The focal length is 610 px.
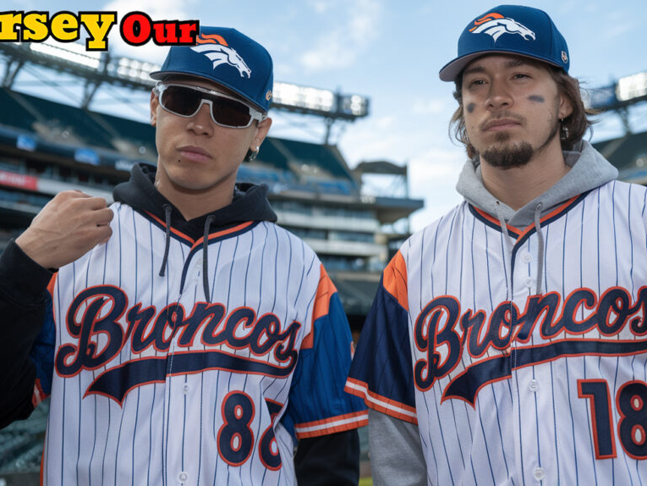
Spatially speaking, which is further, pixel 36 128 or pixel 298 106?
pixel 298 106

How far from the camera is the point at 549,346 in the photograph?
77.6 inches

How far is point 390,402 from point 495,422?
430 mm

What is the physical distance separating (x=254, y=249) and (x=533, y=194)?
1.14 metres

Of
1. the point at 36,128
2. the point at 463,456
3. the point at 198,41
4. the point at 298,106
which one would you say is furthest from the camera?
the point at 298,106

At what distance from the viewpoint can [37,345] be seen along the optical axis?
2.35m

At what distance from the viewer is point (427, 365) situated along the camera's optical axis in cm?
225

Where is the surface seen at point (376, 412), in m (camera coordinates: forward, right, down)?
(2.34, 0.21, 0.65)

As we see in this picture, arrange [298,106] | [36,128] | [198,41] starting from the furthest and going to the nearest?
[298,106], [36,128], [198,41]

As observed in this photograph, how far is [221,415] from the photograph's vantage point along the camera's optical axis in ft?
7.28

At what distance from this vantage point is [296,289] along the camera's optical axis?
2.53 meters

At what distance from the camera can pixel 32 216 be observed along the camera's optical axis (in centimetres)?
2770

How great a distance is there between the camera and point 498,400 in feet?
6.66

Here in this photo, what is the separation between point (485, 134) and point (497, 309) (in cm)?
65

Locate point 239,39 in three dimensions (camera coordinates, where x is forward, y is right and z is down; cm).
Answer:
(256, -34, -84)

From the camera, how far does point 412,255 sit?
8.01 feet

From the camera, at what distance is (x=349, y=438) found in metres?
2.46

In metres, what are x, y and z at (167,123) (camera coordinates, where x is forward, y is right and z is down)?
(2.43, -0.60, -0.47)

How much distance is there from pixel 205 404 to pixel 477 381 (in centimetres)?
97

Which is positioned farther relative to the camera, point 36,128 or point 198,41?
point 36,128

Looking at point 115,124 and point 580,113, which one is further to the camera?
point 115,124

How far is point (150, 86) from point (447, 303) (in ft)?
113

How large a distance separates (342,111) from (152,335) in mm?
39126
